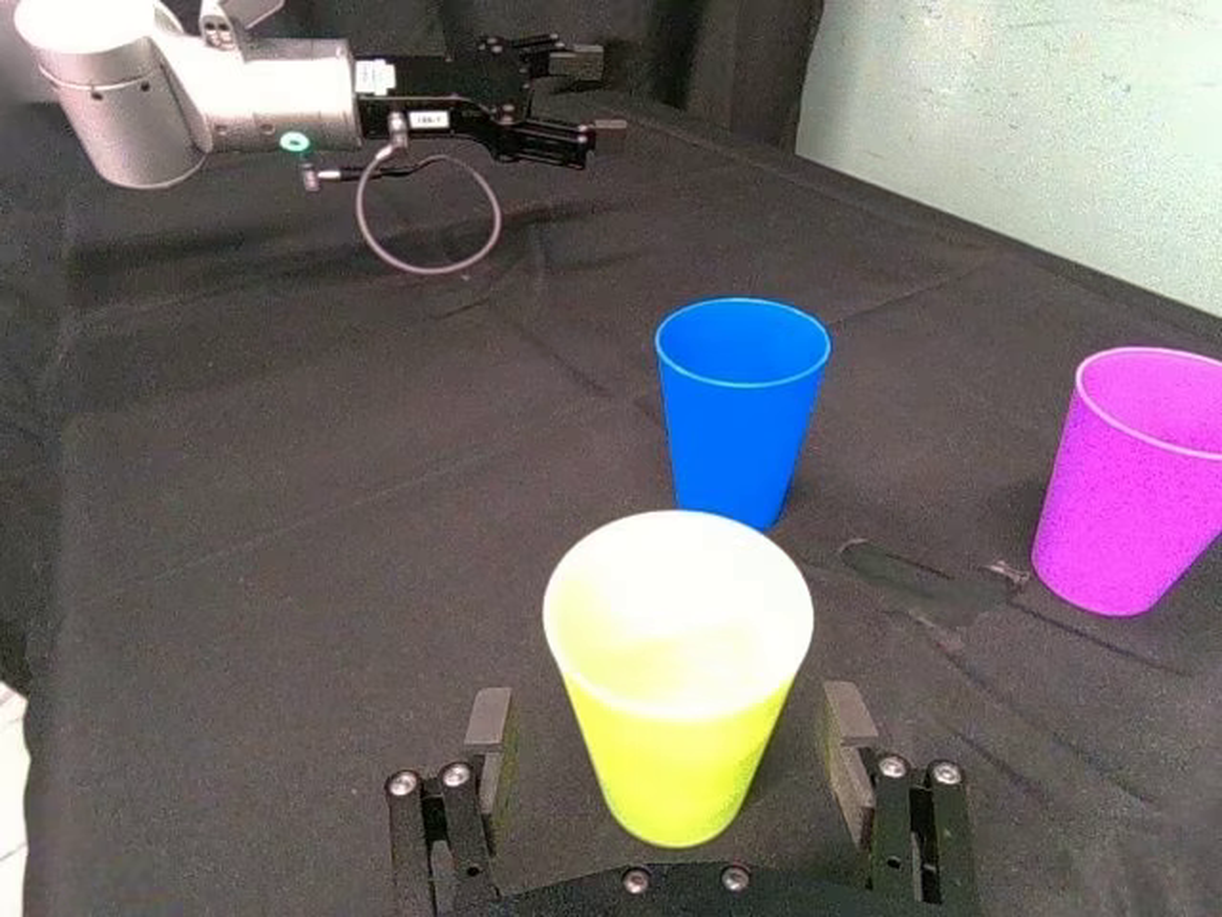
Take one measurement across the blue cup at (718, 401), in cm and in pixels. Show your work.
Real span ~ 5.5 cm
Edges: (661, 386), (807, 425)
Apparent span = sqrt((807 - 661)**2 + (425 - 386)**2) = 151 px
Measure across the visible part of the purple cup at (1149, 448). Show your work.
Real span ~ 9.6 cm
Edges: (1108, 614), (1174, 352)
Apparent span = sqrt((1174 - 1108)**2 + (614 - 352)**2) = 270 px
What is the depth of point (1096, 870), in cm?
20.7
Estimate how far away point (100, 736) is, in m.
0.250
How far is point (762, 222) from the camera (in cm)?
56.9
